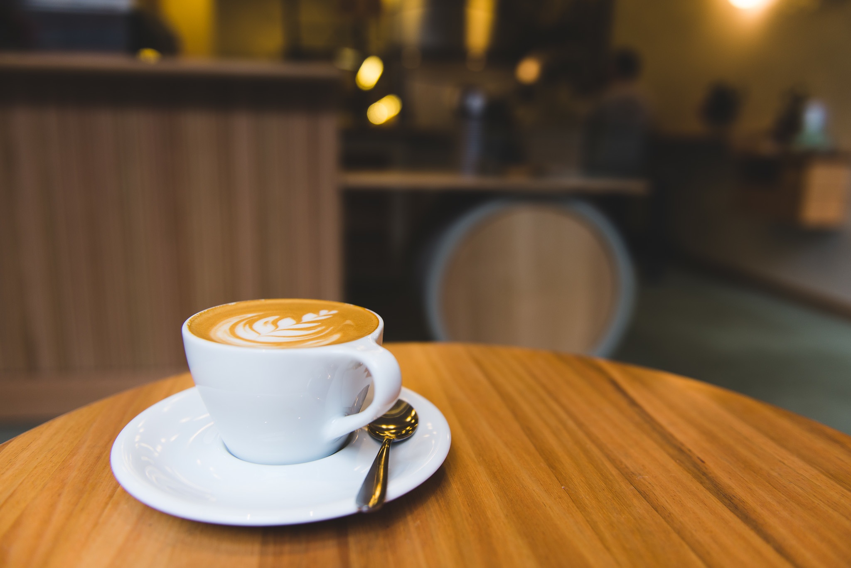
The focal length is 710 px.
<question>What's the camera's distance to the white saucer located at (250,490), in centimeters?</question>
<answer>About 30.7 centimeters</answer>
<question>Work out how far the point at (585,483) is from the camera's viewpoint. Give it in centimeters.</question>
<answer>About 33.4 centimeters</answer>
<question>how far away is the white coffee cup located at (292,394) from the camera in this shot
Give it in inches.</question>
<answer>About 12.2 inches</answer>
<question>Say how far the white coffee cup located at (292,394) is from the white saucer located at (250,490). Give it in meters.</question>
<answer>About 0.044 meters</answer>
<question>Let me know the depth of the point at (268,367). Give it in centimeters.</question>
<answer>About 30.4 centimeters</answer>
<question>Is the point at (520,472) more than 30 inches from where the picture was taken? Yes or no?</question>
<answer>No</answer>
